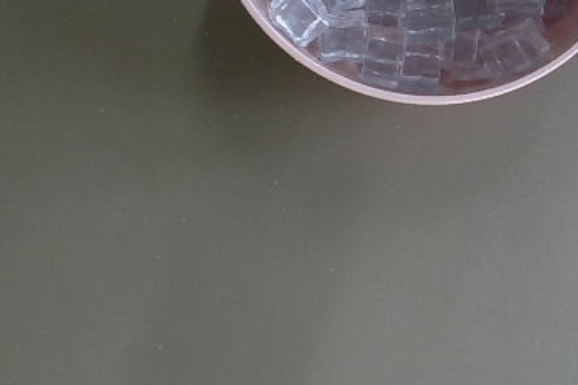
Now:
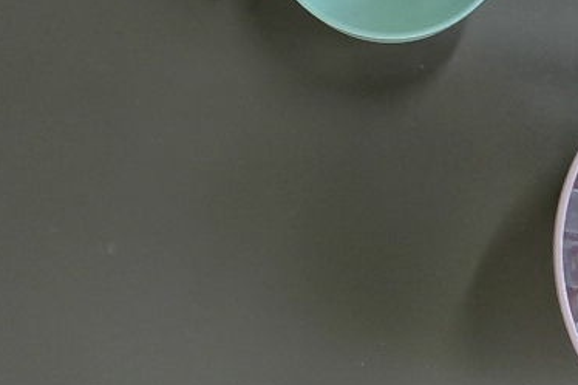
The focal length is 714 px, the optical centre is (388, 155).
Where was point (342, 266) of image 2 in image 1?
[72, 20]
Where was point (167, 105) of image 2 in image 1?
out of view
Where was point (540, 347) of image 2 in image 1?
[278, 68]
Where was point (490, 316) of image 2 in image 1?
[226, 46]
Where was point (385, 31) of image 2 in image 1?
out of view
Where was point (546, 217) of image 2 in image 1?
out of view
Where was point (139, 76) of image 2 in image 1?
out of view
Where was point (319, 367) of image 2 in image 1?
[60, 120]
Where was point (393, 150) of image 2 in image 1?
out of view
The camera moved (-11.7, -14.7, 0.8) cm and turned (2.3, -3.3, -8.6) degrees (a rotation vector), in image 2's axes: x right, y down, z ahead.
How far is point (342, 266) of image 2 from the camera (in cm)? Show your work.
Same point in image 1: (72, 20)
Lens distortion: small
Without the rotation = (72, 20) rotated by (-2.3, 3.3, 8.6) degrees = (143, 11)
Parallax in y = 11 - 266 = -255 px
Pixels from centre = 11 - 155 = -144 px
Depth = (focal length * move down - pixels from centre * move ahead) / parallax = (714 * (-14.7) - (-144) * 0.8) / (-255) = (-10495.8 - (-115.2)) / (-255) = -10380.6 / (-255) = 40.7 cm
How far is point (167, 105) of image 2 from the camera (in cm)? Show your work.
Same point in image 1: out of view, so can't triangulate
Depth ~ 42.4 cm
